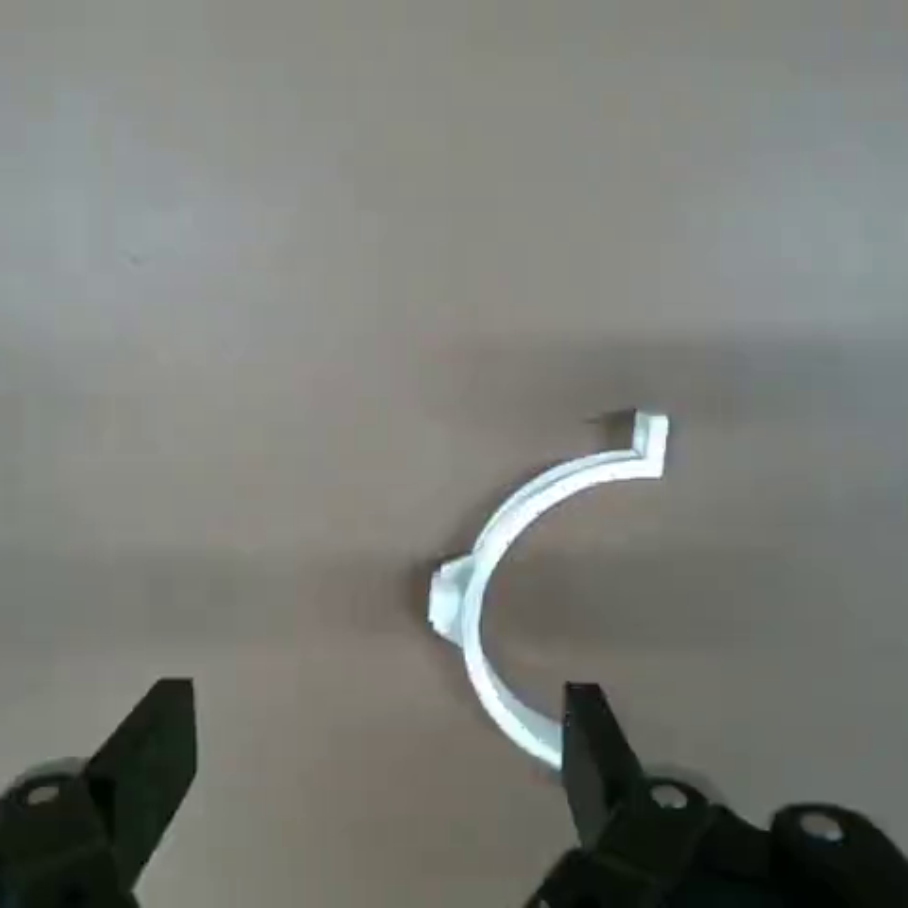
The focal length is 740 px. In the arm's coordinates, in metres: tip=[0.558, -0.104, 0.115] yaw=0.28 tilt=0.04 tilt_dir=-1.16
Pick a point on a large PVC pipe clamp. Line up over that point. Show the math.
Large PVC pipe clamp: pixel (462, 577)
Spot straight below the gripper: (402, 549)
Error right in the picture ≈ 0.022 m
Error up in the picture ≈ -0.010 m
Picture right, in the arm's axes = (cos(yaw), sin(yaw)) = (cos(0.28), sin(0.28)) = (0.961, 0.276)
Picture up, in the arm's axes = (-sin(yaw), cos(yaw)) = (-0.276, 0.961)
Move = error right × picture right + error up × picture up = 0.022 × (0.961, 0.276) + (-0.010) × (-0.276, 0.961) = (0.024, -0.004) m
New position = tip + move = (0.558, -0.104) + (0.024, -0.004) = (0.582, -0.108) m
Distance to move = √(0.024² + (-0.004)²) = 0.024 m
Lined up before moving (within 0.02 m)? 0.024 ≥ 0.02, so no
